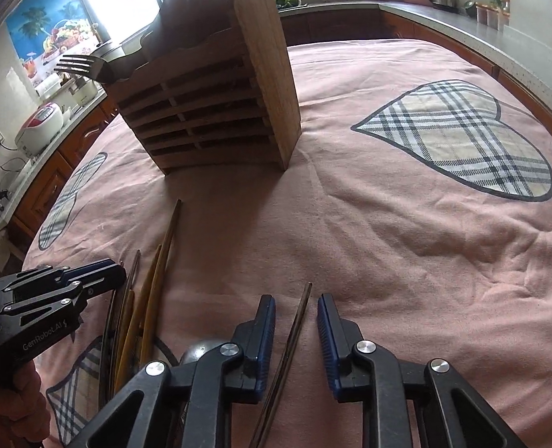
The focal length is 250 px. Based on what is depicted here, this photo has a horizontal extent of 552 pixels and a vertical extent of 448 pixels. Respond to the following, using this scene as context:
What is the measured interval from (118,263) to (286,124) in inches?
7.23

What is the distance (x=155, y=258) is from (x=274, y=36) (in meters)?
0.18

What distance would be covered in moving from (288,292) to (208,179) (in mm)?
129

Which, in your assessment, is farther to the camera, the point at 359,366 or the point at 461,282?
the point at 461,282

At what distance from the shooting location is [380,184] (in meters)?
0.16

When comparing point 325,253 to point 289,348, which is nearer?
point 289,348

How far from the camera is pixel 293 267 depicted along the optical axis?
0.450 feet

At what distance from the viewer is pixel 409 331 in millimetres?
95

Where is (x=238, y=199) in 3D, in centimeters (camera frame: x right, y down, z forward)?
(-2.8, -1.9, 18.4)

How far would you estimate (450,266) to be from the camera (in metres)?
0.11

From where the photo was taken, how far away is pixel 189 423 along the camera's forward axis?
4.3 cm

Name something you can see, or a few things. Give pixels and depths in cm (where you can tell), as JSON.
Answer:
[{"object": "fork", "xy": [80, 67]}, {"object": "dark slim chopstick", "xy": [297, 325], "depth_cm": 11.6}]

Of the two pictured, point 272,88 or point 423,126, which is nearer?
point 272,88

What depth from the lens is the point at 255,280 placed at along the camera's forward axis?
0.14 meters

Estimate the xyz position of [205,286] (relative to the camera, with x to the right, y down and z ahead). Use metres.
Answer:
(-0.044, 0.038, 0.146)

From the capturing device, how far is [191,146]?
0.20 metres

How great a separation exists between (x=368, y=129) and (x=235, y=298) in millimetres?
176

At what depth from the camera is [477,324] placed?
82mm
